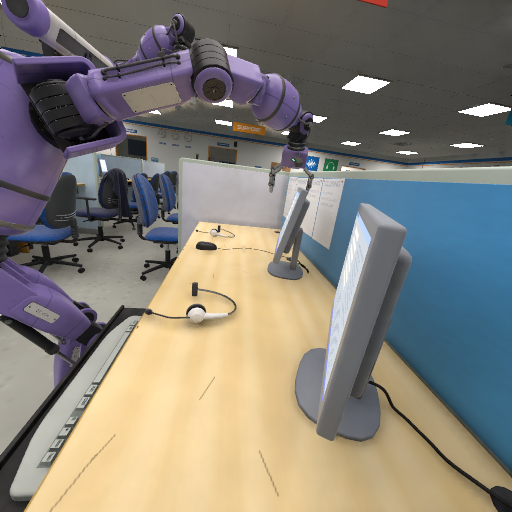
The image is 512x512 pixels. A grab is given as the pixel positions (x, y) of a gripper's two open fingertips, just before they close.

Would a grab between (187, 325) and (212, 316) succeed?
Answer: No

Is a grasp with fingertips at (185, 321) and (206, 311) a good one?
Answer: Yes

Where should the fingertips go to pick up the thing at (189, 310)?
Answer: [[191, 324], [209, 311]]

